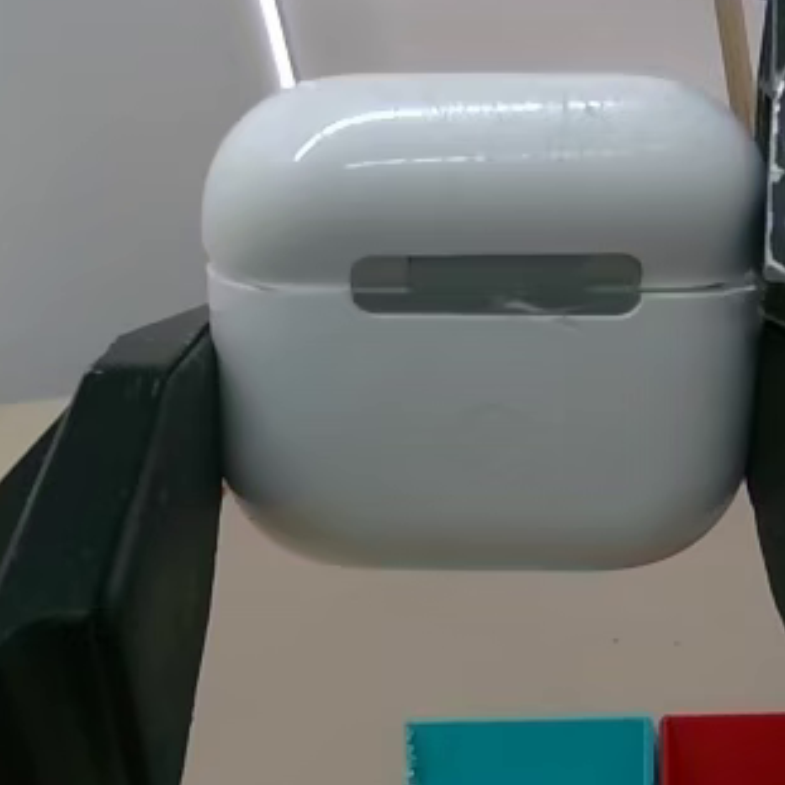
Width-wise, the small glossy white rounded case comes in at 47 mm.
